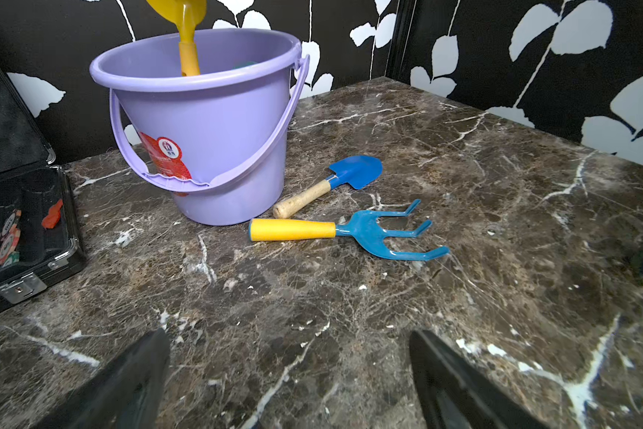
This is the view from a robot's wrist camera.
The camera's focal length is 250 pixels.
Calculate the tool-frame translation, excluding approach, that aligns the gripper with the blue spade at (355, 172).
Right 10.4cm / down 5.0cm.

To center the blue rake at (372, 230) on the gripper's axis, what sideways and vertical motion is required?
Right 10.2cm / down 7.8cm.

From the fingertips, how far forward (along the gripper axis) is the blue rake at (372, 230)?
About 18.9cm.

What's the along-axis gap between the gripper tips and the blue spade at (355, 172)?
About 29.5cm.

